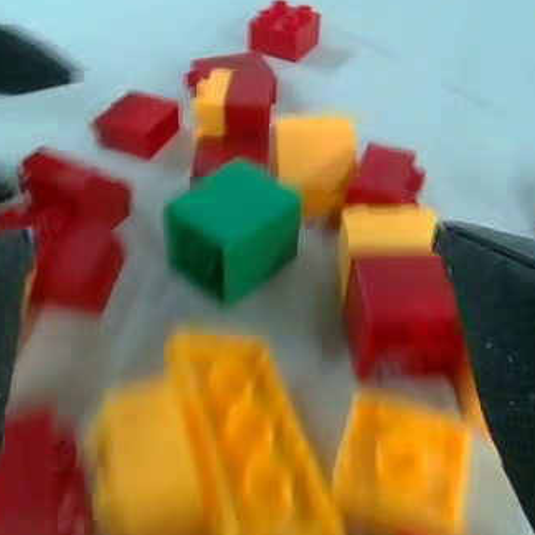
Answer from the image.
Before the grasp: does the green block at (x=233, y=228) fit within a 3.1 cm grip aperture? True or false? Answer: False
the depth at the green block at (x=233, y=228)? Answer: 22.2 cm
